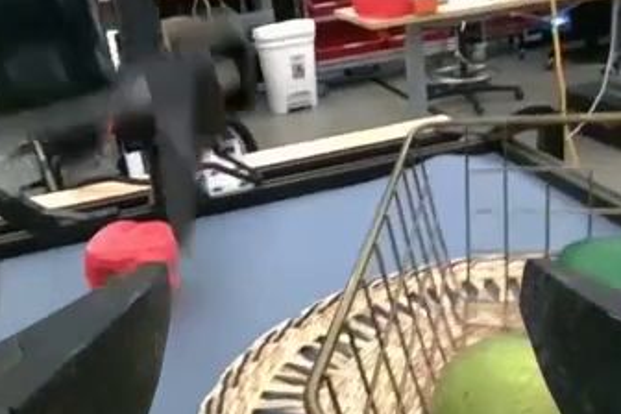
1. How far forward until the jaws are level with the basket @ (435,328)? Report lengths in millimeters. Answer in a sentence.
The forward offset of the basket @ (435,328) from the gripper's fingertips along the approach axis is 233 mm.
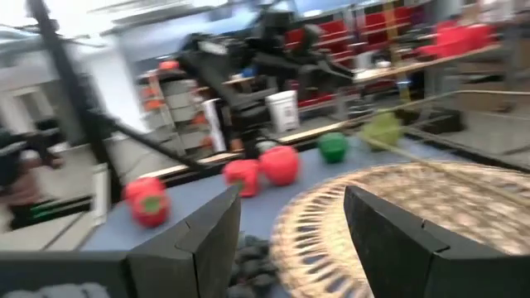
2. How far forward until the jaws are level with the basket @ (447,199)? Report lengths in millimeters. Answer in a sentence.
The forward offset of the basket @ (447,199) from the gripper's fingertips along the approach axis is 224 mm.
